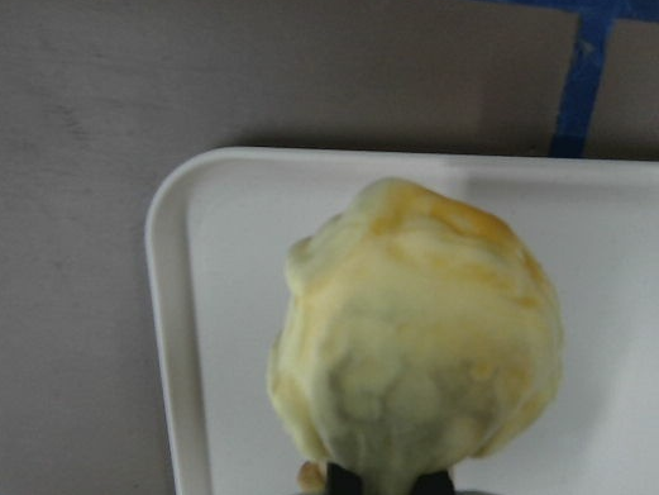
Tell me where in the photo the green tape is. The tape is blue, at the top right.
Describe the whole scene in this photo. A lumpy, pale yellow object with some orange-brown patches is seen close up above a white tray with a rounded corner. The tray rests on a grey surface, and there are strips of blue tape near the top right. Dark tips, probably the gripper's, are just visible at the bottom edge.
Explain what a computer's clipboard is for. It temporarily holds copied or cut content so that it can be pasted somewhere else.
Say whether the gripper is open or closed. It seems closed on the yellow object.
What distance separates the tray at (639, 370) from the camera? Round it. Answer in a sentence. The tray at (639, 370) lies at roughly 0.21 meters from the camera.
